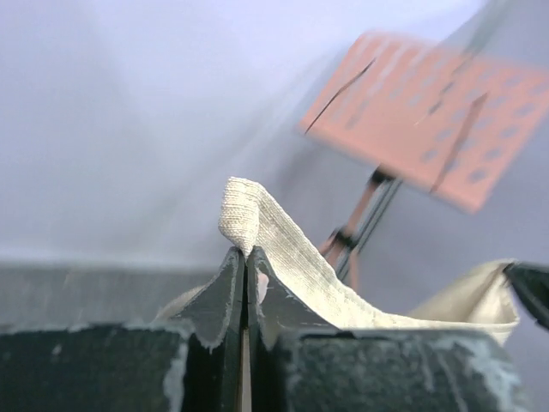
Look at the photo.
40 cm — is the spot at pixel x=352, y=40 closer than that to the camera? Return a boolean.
false
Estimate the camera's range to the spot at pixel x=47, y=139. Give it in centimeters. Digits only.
68.3
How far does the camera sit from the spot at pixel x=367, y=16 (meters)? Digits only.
0.853
